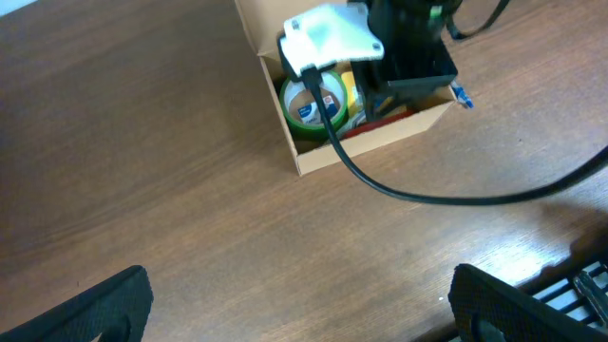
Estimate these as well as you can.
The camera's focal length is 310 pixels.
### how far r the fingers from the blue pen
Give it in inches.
17.0 inches.

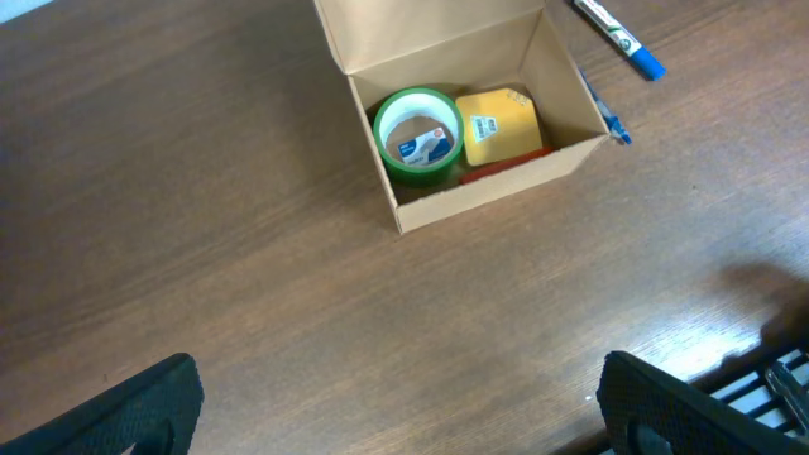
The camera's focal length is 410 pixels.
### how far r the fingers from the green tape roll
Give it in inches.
14.5 inches.

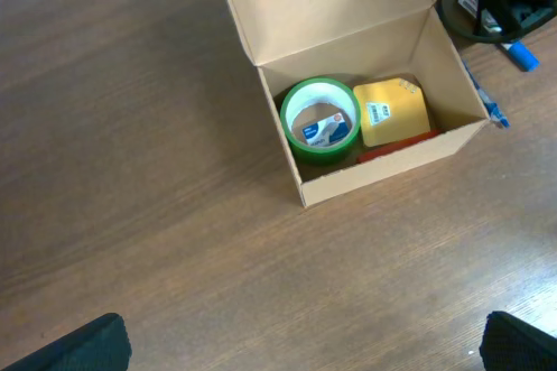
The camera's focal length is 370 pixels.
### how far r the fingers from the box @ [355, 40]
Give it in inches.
13.8 inches.

